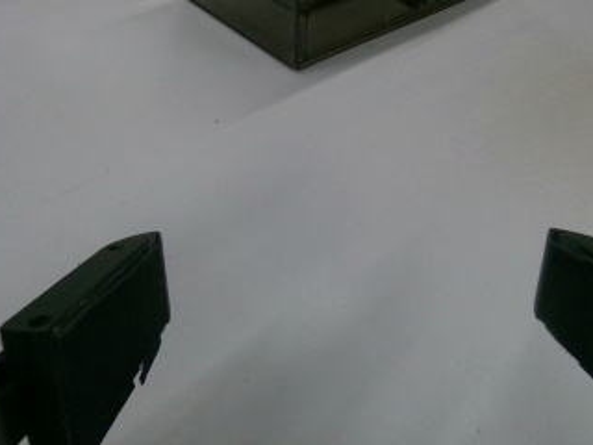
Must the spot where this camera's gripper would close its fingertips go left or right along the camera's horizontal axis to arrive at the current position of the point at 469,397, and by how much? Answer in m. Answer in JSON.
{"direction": "right", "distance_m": 0.041}

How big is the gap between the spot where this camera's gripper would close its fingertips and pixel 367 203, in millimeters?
69

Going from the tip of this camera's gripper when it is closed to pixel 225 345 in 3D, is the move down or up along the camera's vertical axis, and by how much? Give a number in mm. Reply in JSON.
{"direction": "down", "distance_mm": 35}

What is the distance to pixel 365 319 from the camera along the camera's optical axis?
0.464 ft

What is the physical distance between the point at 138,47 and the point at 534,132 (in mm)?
242

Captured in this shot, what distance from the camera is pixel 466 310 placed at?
0.475 feet

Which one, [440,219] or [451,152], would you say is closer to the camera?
[440,219]

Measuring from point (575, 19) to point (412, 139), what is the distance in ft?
0.735

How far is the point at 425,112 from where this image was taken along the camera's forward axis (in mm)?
222

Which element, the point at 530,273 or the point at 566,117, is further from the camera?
the point at 566,117

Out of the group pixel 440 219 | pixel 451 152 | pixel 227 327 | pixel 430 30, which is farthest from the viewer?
pixel 430 30

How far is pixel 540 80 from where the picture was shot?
24.7 centimetres

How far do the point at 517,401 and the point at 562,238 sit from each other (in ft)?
0.245

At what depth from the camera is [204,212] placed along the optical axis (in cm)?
17.1

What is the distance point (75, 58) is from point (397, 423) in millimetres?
262

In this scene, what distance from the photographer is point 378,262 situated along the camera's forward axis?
157 mm

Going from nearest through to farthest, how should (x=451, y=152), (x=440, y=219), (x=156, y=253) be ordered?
1. (x=156, y=253)
2. (x=440, y=219)
3. (x=451, y=152)

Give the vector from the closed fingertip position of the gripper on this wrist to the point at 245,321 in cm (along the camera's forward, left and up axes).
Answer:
(2.8, 3.2, -2.8)

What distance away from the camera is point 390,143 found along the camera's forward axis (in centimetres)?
20.4

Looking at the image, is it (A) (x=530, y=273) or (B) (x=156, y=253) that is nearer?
(B) (x=156, y=253)

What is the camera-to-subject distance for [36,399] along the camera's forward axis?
0.192 ft

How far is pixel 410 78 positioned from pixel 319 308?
0.167 meters

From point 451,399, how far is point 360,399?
0.095ft

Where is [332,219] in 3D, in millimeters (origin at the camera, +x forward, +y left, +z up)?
(170, -15, 1)

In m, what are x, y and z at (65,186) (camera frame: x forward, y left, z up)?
(0.179, 0.102, 0.016)

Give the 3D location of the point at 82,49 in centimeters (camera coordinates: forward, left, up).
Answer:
(25.2, 13.3, 10.8)

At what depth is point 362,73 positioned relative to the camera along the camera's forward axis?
245 millimetres
